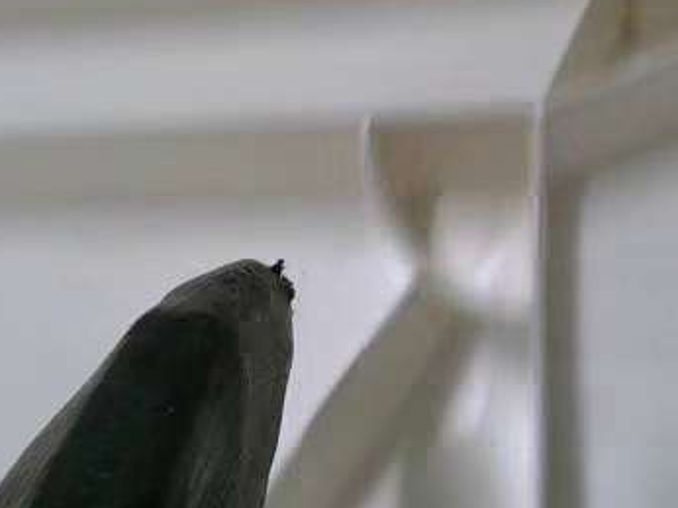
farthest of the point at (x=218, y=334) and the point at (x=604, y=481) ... point at (x=604, y=481)
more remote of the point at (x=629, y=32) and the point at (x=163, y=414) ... point at (x=629, y=32)
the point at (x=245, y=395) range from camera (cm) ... 8
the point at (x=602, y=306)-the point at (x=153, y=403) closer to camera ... point at (x=153, y=403)
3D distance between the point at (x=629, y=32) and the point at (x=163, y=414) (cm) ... 14
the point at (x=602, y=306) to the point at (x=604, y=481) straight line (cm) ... 3
